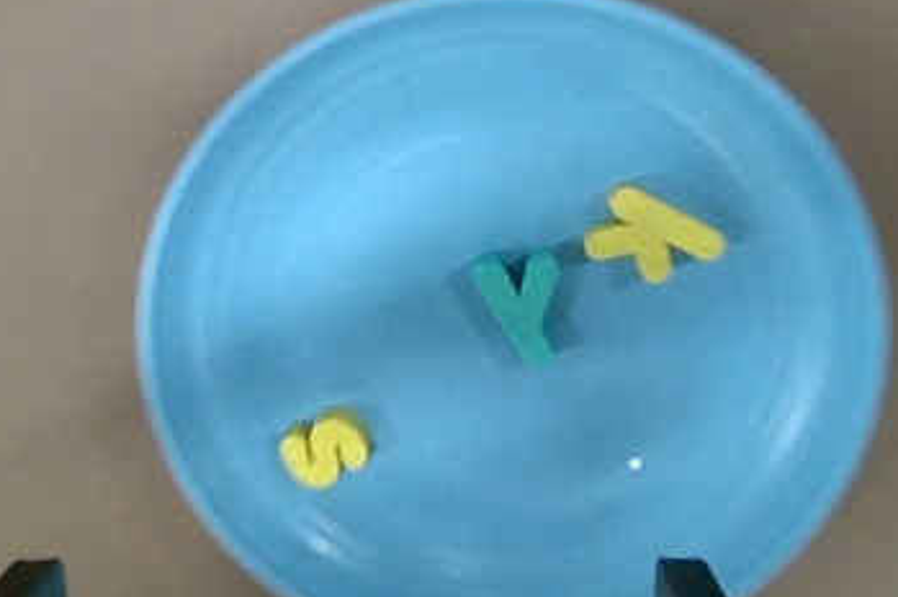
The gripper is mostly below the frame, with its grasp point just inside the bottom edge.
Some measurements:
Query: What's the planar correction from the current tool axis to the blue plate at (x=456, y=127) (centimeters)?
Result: 2 right and 7 up
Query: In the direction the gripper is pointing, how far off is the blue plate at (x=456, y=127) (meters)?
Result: 0.11
